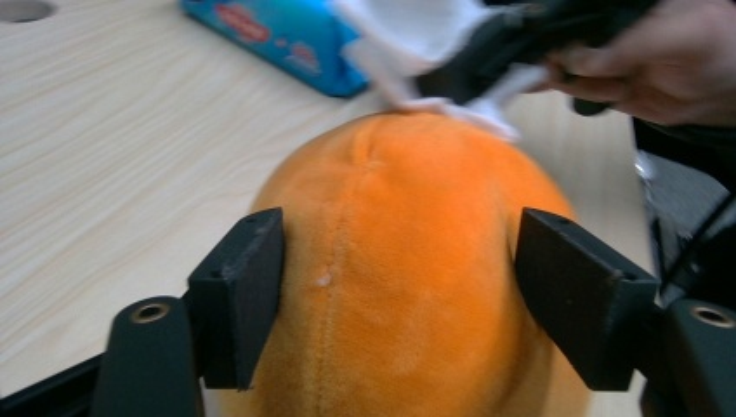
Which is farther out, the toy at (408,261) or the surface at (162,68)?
The surface at (162,68)

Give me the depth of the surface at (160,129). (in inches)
10 in

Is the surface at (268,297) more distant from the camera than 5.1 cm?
Yes

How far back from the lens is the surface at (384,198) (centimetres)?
9 cm

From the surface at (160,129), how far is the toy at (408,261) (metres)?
0.22 m

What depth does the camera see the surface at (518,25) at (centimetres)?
13 cm

